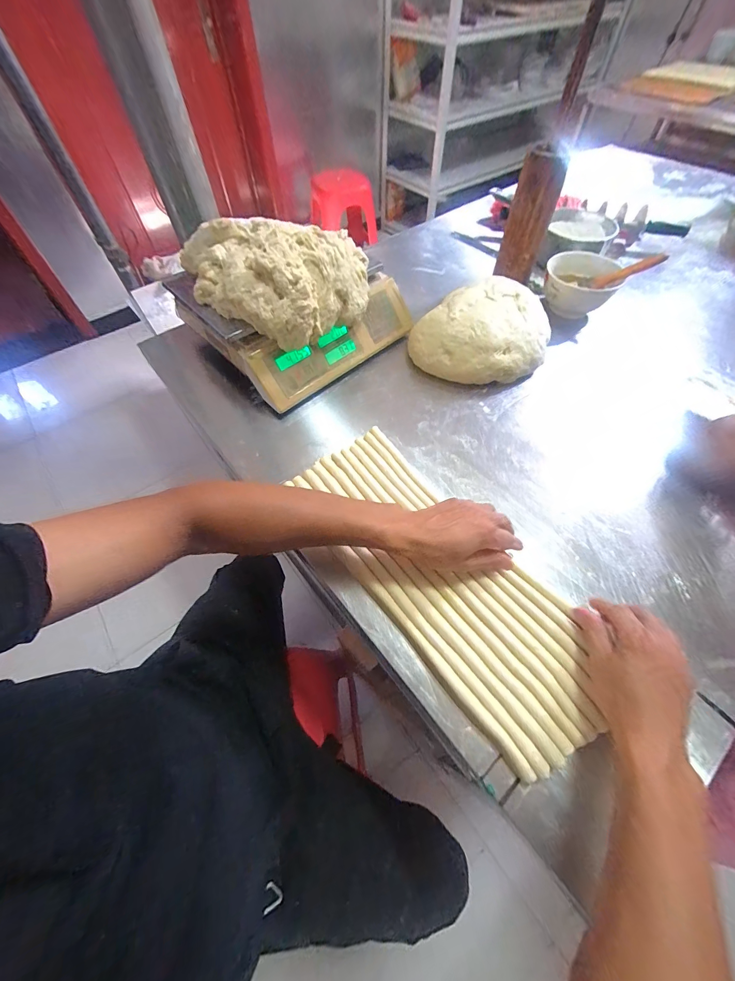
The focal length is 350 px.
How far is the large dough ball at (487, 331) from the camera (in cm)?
64.7
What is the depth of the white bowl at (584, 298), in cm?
74.0
